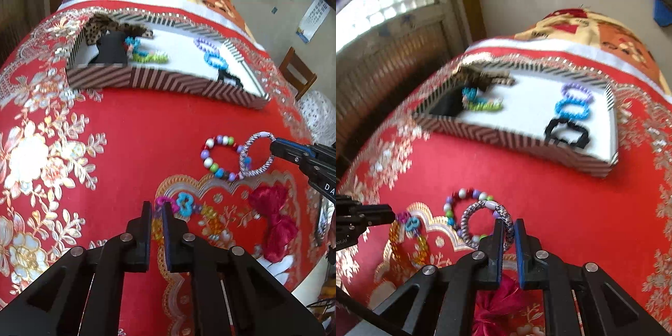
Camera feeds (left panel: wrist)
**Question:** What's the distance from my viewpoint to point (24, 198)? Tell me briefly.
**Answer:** 10.5 centimetres or so.

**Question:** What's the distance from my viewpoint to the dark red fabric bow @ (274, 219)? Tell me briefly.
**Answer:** 17.3 centimetres or so.

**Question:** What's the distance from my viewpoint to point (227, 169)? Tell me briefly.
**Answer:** 18.6 centimetres or so.

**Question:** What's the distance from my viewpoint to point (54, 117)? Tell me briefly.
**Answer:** 13.9 centimetres or so.

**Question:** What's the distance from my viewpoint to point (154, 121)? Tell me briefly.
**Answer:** 17.5 centimetres or so.

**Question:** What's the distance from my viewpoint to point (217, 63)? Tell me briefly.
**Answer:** 27.4 centimetres or so.

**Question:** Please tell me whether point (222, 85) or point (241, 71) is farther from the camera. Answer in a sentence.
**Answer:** It would be point (241, 71).

